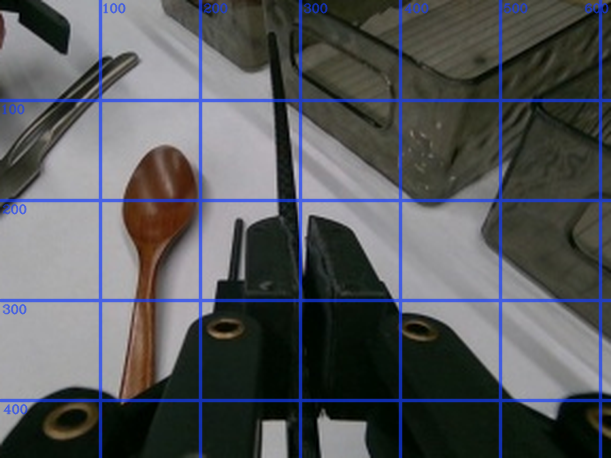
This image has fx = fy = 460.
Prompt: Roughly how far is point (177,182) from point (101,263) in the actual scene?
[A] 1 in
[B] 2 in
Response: [B] 2 in

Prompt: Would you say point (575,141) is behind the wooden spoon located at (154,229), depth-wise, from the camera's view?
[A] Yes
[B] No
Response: [B] No

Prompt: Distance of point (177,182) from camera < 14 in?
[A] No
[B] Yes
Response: [B] Yes

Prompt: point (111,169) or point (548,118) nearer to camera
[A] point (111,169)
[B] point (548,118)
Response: [B] point (548,118)

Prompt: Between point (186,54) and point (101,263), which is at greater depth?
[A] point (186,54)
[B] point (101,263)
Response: [A] point (186,54)

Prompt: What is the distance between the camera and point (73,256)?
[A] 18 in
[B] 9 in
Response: [B] 9 in

